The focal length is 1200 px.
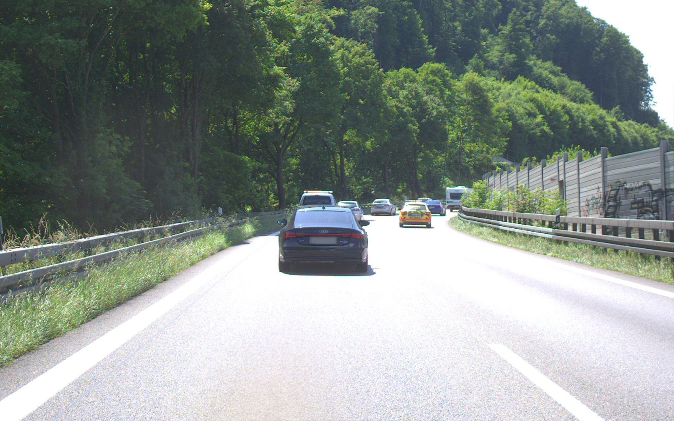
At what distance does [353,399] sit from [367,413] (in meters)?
0.50

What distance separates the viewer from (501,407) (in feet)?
29.1

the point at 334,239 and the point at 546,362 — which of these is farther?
the point at 334,239

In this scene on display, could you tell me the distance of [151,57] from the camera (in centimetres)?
5742

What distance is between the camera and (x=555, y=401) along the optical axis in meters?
9.14

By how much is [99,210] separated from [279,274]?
22371mm

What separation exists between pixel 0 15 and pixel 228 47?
18895 millimetres

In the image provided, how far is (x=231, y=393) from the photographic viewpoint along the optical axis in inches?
364

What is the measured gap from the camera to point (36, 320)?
12235 millimetres

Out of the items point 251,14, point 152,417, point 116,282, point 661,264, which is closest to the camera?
point 152,417

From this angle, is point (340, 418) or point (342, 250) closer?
point (340, 418)

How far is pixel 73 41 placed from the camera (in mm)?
40202

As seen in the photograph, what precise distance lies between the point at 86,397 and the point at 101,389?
46 cm

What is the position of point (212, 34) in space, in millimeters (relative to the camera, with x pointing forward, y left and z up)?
(56463, 5753, 7993)

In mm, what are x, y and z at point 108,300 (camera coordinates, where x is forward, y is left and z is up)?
(15819, 2975, -1226)

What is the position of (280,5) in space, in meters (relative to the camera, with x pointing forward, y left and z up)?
(62.37, 2.80, 10.32)

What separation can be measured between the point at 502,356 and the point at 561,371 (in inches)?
42.3

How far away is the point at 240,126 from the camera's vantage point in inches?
3107

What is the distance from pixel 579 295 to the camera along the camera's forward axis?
19.7 m

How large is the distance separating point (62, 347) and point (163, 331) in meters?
1.76

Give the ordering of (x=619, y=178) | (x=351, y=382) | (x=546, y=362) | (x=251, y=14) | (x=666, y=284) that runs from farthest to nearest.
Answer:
1. (x=251, y=14)
2. (x=619, y=178)
3. (x=666, y=284)
4. (x=546, y=362)
5. (x=351, y=382)

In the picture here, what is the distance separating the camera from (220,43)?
6003 centimetres

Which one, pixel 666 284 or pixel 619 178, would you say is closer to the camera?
pixel 666 284
